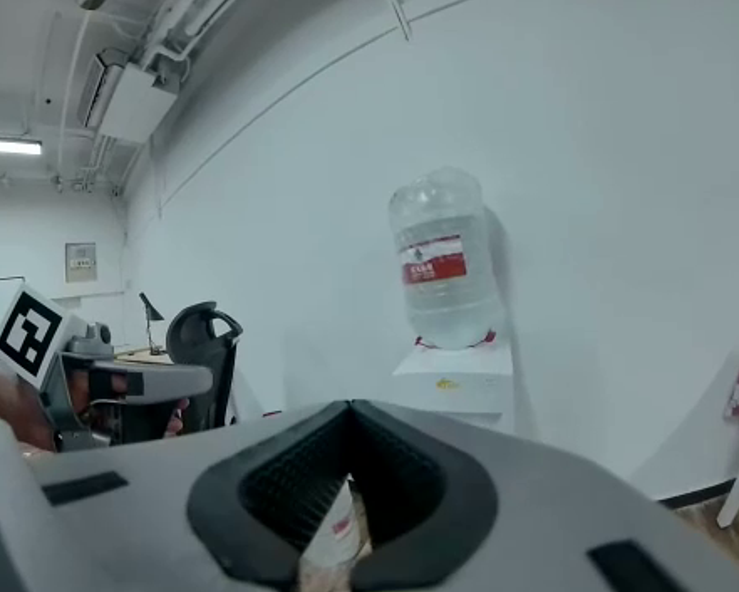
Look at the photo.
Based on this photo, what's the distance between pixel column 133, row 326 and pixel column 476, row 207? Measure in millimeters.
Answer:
~4201 mm
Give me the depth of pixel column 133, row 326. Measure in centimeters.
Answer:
Estimated at 272.8 cm.
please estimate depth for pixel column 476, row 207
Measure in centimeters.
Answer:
Roughly 58.5 cm from the viewpoint.
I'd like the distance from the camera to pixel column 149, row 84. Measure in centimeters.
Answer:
Maybe 104.4 cm.
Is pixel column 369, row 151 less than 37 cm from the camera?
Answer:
No.
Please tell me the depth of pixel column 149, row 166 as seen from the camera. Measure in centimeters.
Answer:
Pixel column 149, row 166 sits about 199.2 cm away.
